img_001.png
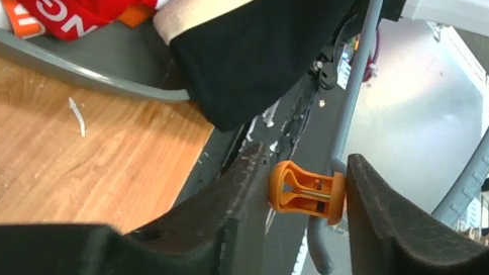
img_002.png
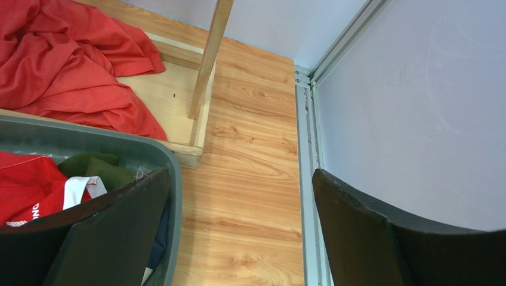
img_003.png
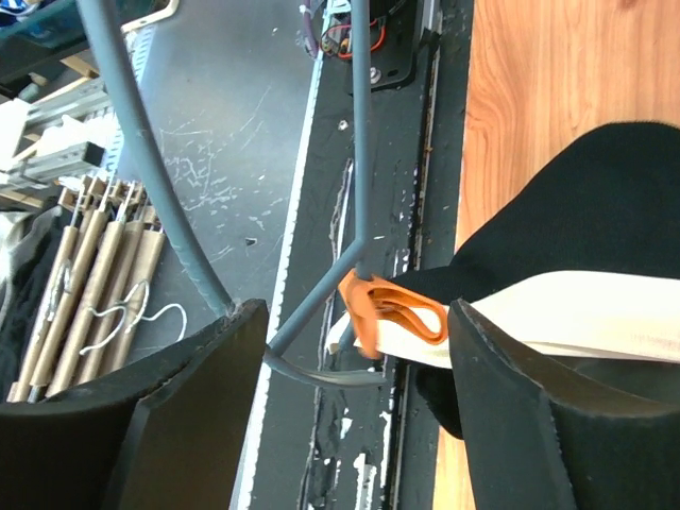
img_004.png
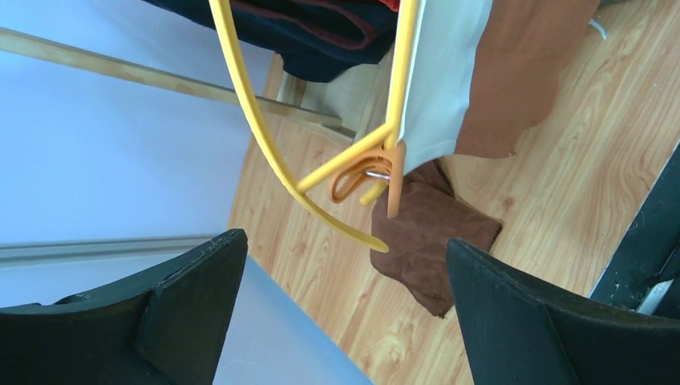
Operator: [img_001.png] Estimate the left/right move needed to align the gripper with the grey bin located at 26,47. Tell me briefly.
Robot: It's 19 cm left.
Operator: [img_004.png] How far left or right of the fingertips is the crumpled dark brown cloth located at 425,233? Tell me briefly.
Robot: Looks like 10 cm right.
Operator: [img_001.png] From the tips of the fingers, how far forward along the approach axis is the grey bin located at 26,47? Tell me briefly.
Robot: Roughly 13 cm ahead of the tips.
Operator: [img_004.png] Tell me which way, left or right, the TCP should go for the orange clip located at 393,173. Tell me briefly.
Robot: I'd say right.
